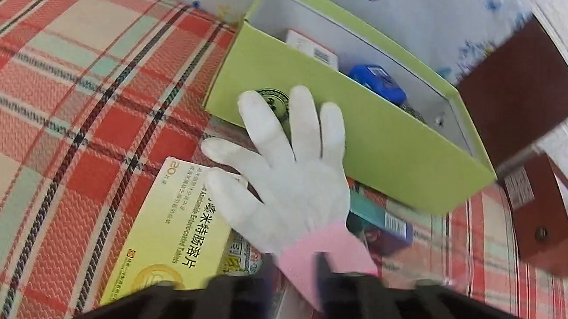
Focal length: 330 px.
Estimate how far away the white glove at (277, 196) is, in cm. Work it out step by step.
True size ≈ 10.4 cm
Opposite edges: (269, 107), (283, 251)
Size in the image = √((283 - 269)² + (251 - 107)²) = 145 px
Depth = focal length · true size / size in the image = 330 · 10.4 / 145 = 23.7 cm
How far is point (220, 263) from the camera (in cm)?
19.2
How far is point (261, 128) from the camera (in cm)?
23.4
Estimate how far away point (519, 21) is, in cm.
29.8
